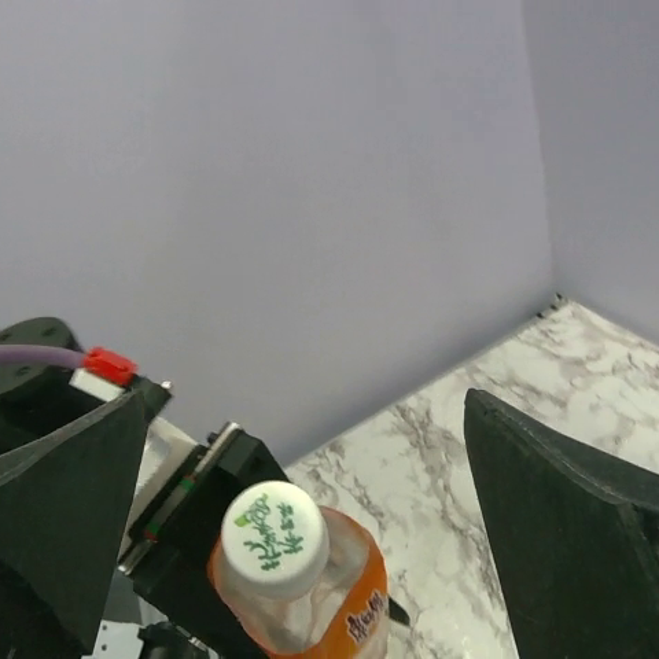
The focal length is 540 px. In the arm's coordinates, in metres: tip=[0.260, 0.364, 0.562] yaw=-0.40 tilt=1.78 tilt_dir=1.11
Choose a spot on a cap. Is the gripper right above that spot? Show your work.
Cap: pixel (275, 536)
Where the gripper would land: (373, 549)
Offset right in the image ≈ -0.018 m
Offset up in the image ≈ -0.019 m (measured parallel to the ground, though from here the point appears above the landing spot)
Image right, in the arm's axes = (cos(yaw), sin(yaw)) = (cos(-0.40), sin(-0.40)) = (0.921, -0.389)
Image up, in the arm's axes = (-sin(yaw), cos(yaw)) = (0.389, 0.921)
Move = offset right × image right + offset up × image up = -0.018 × (0.921, -0.389) + (-0.019) × (0.389, 0.921) = (-0.024, -0.010) m
Target = tip + move = (0.260, 0.364) + (-0.024, -0.010) = (0.236, 0.354) m
Length of the move = √((-0.024)² + (-0.010)²) = 0.026 m
Lined up (within 0.02 m)? 0.026 ≥ 0.02, so no
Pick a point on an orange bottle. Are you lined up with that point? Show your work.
Orange bottle: pixel (299, 573)
Where the gripper would land: (373, 549)
Offset right in the image ≈ -0.013 m
Offset up in the image ≈ -0.027 m
Image right, in the arm's axes = (cos(yaw), sin(yaw)) = (cos(-0.40), sin(-0.40)) = (0.921, -0.389)
Image up, in the arm's axes = (-sin(yaw), cos(yaw)) = (0.389, 0.921)
Move = offset right × image right + offset up × image up = -0.013 × (0.921, -0.389) + (-0.027) × (0.389, 0.921) = (-0.022, -0.020) m
Target = tip + move = (0.260, 0.364) + (-0.022, -0.020) = (0.238, 0.344) m
Length of the move = √((-0.022)² + (-0.020)²) = 0.030 m
Lined up (within 0.02 m)? 0.030 ≥ 0.02, so no
